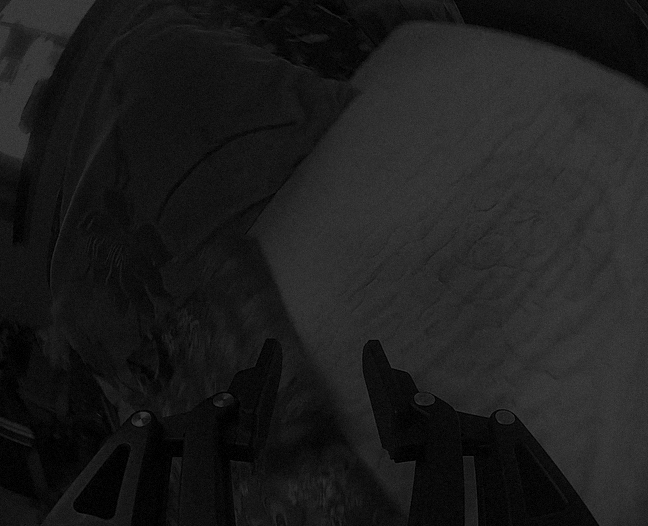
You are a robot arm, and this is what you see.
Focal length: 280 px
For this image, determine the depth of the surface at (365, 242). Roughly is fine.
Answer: The camera is separated from the surface at (365, 242) by 0.18 m.
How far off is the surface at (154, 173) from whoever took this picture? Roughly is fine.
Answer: The surface at (154, 173) sits 0.25 m from the camera.
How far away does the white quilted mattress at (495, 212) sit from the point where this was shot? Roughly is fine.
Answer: In this image, the depth of the white quilted mattress at (495, 212) is roughly 0.12 m.
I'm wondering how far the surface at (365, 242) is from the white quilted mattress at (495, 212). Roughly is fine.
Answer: Measured point to point, the white quilted mattress at (495, 212) and the surface at (365, 242) are 0.08 m apart.
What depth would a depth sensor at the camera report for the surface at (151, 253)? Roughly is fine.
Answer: The surface at (151, 253) is at a depth of 0.30 m.
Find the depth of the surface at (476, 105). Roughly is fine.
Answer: Looking through the camera, the surface at (476, 105) is about 0.14 m away.
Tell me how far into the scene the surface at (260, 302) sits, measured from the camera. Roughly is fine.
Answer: In camera coordinates, the surface at (260, 302) has a depth of 0.21 m.
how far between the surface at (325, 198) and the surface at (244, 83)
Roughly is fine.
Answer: Measured in 3D, the distance from the surface at (325, 198) to the surface at (244, 83) is 0.15 m.
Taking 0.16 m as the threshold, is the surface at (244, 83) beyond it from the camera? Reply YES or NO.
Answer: YES
